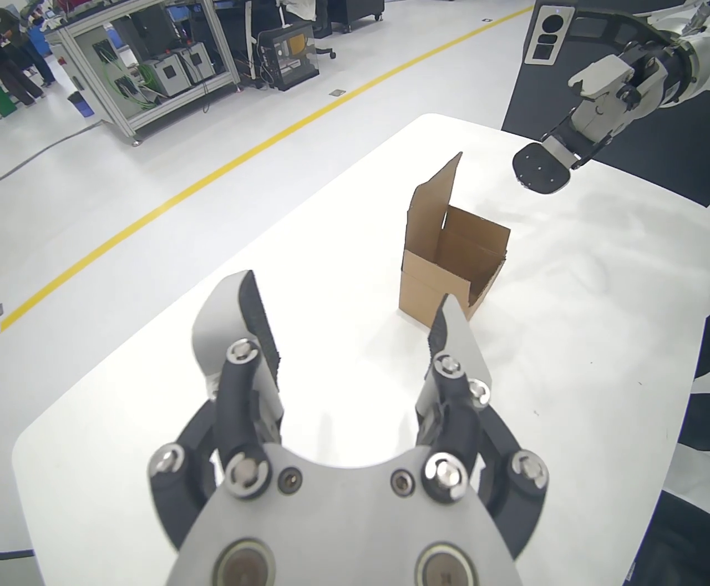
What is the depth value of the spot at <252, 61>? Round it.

2.44 m

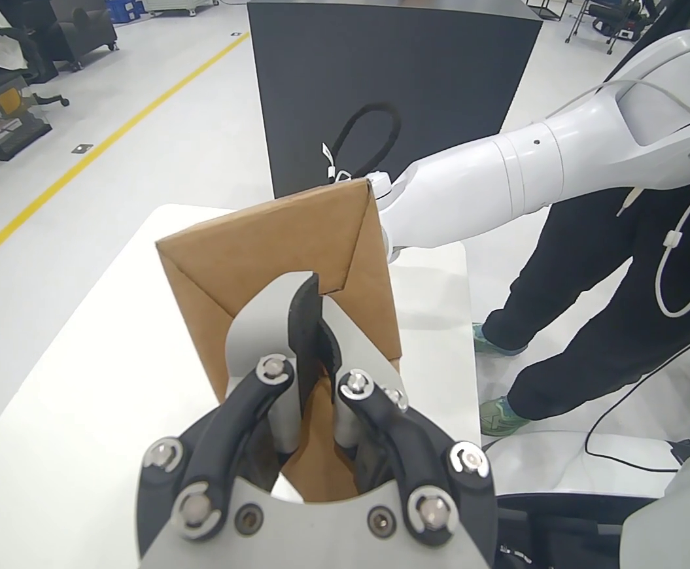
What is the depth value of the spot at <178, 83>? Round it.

2.69 m

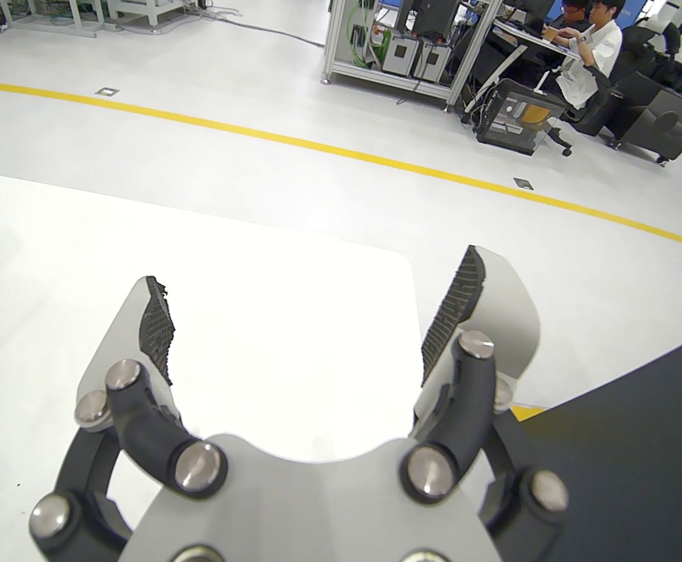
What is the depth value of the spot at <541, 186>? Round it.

2.14 m

